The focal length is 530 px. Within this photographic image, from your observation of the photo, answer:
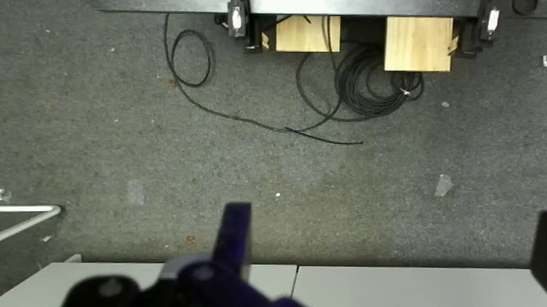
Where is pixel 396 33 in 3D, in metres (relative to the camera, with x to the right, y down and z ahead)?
(0.268, -0.260, 1.160)

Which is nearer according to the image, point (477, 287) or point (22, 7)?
point (477, 287)

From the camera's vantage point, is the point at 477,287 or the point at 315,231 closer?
the point at 477,287

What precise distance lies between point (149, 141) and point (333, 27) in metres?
0.560

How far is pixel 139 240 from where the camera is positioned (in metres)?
1.446

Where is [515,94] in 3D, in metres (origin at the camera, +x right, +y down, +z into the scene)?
(0.594, -0.143, 1.302)

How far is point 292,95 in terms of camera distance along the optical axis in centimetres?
136.6

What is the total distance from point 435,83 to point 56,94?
98.0cm

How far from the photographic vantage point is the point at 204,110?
4.564 feet

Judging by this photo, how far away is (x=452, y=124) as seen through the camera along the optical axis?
1.328 m

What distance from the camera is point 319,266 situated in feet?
4.188

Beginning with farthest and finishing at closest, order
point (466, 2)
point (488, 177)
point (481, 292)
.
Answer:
1. point (488, 177)
2. point (481, 292)
3. point (466, 2)

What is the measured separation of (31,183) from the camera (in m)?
1.457

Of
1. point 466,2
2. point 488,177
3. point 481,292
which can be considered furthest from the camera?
point 488,177

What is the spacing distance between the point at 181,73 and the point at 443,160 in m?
0.706

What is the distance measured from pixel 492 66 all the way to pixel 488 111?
0.111 metres

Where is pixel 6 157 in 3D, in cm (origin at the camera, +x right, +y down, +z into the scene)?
(-72.5, 1.3, 145.6)

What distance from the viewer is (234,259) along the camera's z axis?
0.125 metres

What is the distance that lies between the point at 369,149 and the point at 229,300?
1279 millimetres

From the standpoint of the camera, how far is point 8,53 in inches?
55.86

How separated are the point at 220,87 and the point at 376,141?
1.392ft

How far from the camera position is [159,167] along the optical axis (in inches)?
55.83
